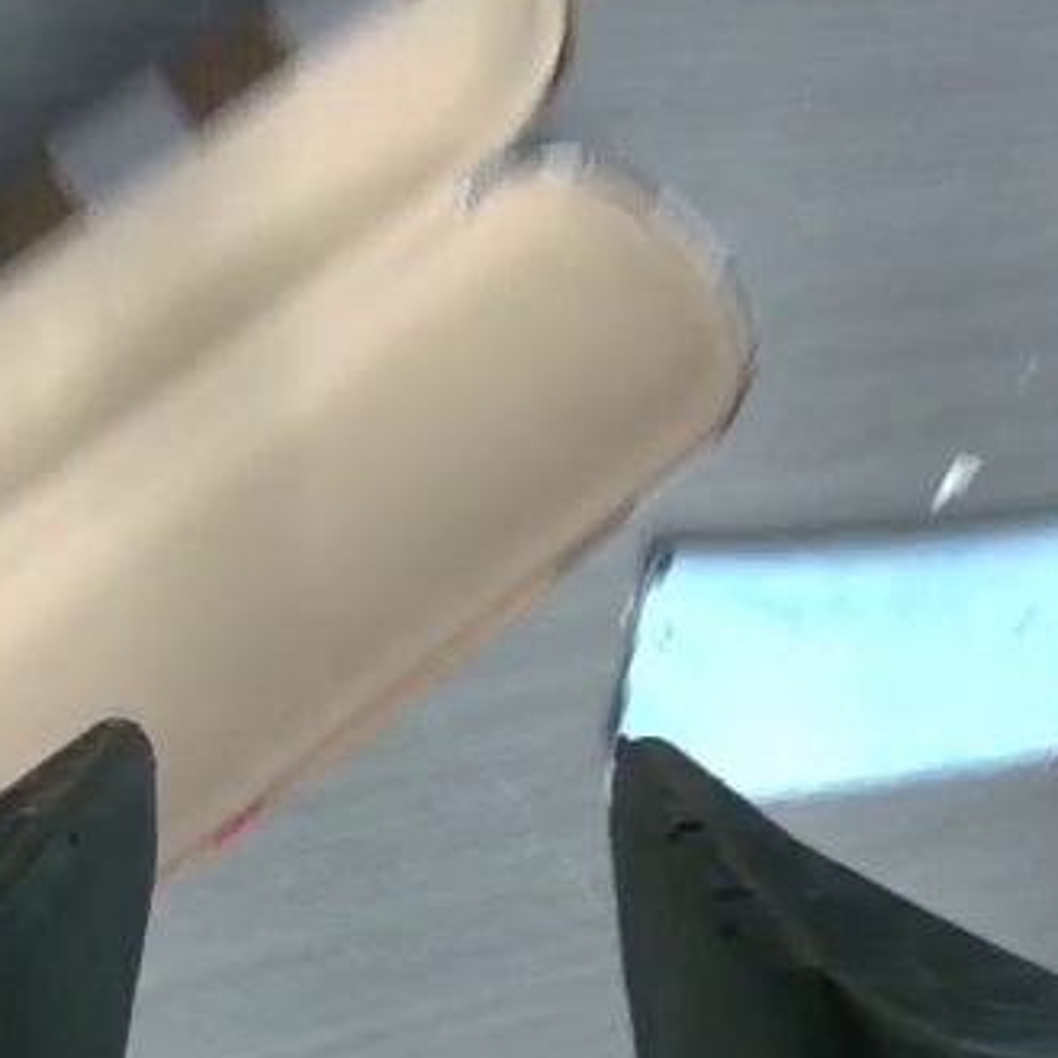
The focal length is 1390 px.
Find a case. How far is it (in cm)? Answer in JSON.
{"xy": [217, 422], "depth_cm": 23.3}
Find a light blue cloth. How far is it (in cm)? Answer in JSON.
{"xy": [850, 657], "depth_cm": 31.5}
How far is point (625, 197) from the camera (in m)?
0.24
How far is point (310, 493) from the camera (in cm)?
23.2
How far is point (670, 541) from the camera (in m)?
0.29
